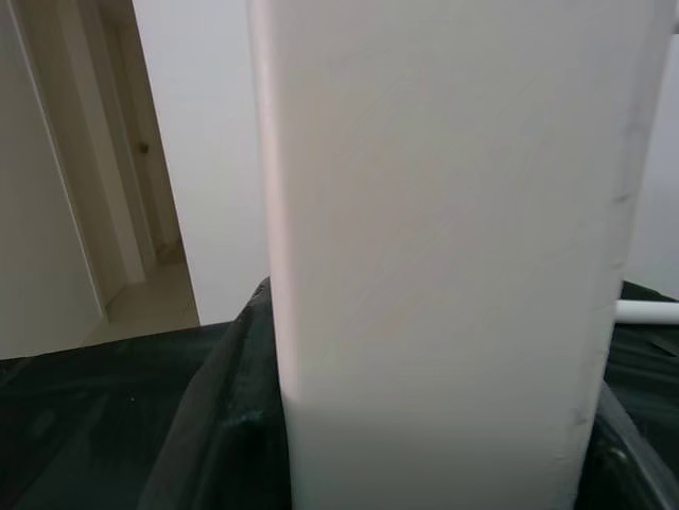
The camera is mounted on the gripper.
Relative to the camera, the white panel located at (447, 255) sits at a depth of 54 mm.
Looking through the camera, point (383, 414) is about 58 mm away.
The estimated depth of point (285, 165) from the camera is 54 mm.
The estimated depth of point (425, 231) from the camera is 54 mm.
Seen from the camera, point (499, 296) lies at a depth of 55 mm.
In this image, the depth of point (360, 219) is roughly 54 mm.
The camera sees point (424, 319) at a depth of 55 mm.
